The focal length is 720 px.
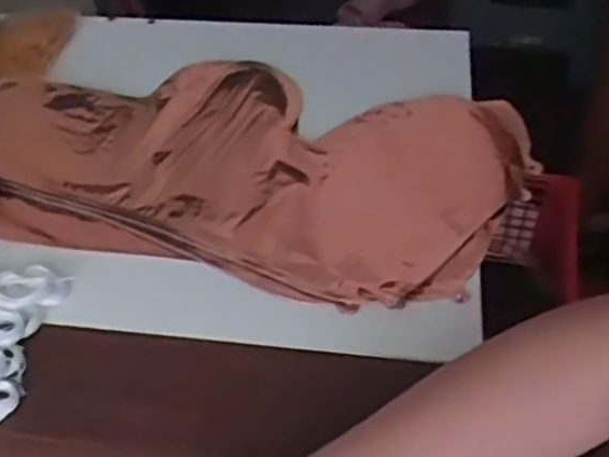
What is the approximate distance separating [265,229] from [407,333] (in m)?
0.12

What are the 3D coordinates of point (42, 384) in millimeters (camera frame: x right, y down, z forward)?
(-153, 91, 415)

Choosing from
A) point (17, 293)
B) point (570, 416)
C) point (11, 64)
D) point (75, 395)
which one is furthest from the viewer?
point (11, 64)

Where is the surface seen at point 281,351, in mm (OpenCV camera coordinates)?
(-14, 74, 432)

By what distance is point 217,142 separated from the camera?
1.841 feet

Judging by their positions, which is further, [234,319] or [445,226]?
[445,226]

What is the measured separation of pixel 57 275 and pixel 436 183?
26.6cm

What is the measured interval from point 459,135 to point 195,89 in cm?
21.2

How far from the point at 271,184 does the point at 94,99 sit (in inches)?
7.18

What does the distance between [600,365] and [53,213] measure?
365 millimetres

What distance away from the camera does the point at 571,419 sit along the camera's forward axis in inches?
13.96

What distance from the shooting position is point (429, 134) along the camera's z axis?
0.53m

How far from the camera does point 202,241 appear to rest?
482 millimetres

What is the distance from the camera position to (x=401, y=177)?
20.02 inches

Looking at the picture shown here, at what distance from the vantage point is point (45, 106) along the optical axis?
586 mm

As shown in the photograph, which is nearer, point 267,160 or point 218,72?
point 267,160

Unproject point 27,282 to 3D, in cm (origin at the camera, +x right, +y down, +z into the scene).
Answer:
(-17.8, 3.5, 45.6)

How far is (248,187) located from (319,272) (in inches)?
3.78

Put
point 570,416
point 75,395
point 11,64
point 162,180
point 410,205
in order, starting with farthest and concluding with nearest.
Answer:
point 11,64 → point 162,180 → point 410,205 → point 75,395 → point 570,416

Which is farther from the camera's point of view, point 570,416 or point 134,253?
point 134,253

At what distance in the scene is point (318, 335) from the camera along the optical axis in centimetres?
43.7

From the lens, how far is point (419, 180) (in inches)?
20.12

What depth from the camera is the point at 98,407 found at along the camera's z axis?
40.3 cm
